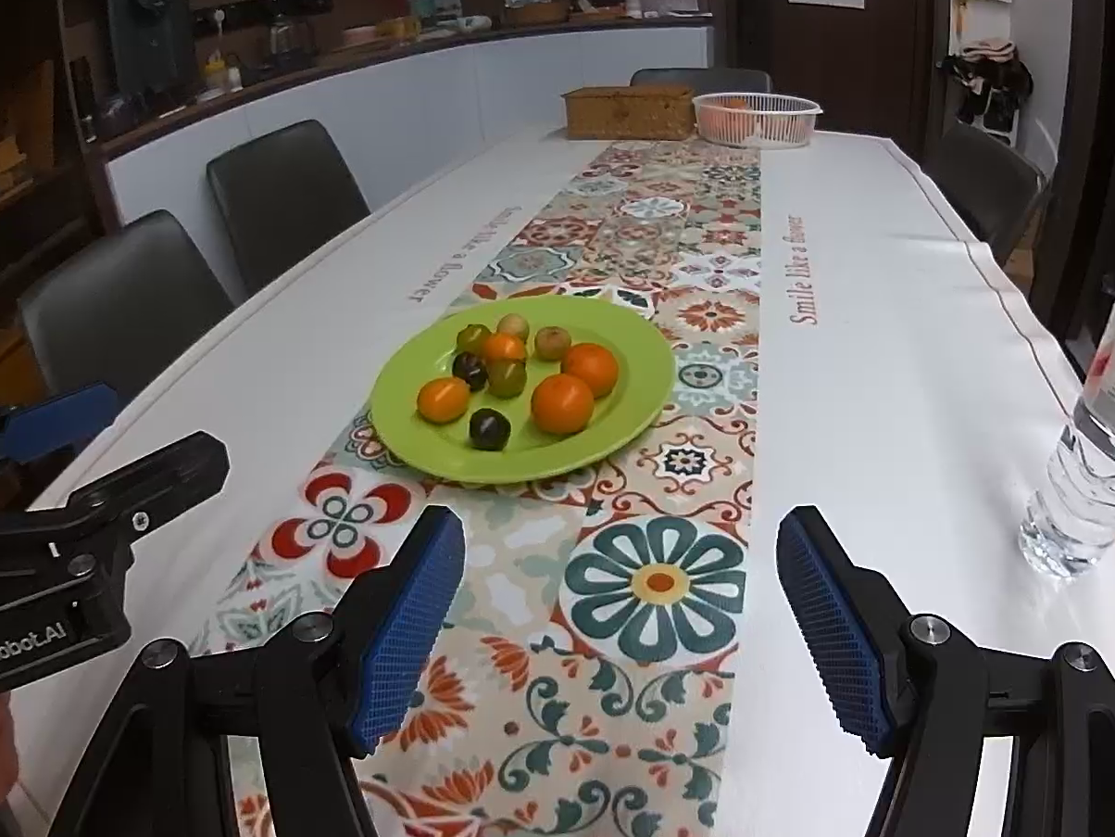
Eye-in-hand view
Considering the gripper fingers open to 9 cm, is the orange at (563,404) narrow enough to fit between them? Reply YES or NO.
YES.
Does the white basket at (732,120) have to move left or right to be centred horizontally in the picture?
Left.
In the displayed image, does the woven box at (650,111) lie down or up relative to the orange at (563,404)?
Up.
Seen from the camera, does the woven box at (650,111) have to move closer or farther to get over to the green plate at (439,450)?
Closer.
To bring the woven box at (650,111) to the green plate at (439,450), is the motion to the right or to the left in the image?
Left.
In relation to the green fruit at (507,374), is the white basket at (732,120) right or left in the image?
Right.
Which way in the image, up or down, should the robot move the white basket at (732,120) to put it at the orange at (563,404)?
Down.
